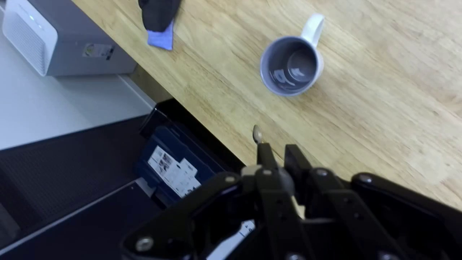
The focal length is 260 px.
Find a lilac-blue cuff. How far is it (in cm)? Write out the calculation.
Location: (161, 37)
Endpoints: (148, 34), (172, 35)
Span in pixels = sqrt((172 - 148)**2 + (35 - 34)**2) = 24 px
Physical span ~ 5.5 cm
Depth = focal length * physical span / span in pixels = 260 * 5.5 / 24 = 59.6 cm
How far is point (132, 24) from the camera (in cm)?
62.8
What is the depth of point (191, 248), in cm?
8.6
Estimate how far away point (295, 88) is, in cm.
40.8
